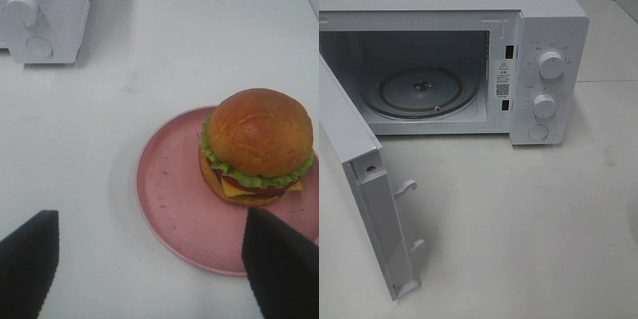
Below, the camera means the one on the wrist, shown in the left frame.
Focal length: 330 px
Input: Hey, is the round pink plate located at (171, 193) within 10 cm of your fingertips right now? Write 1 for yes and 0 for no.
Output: 0
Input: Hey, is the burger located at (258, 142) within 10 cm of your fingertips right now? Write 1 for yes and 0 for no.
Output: 0
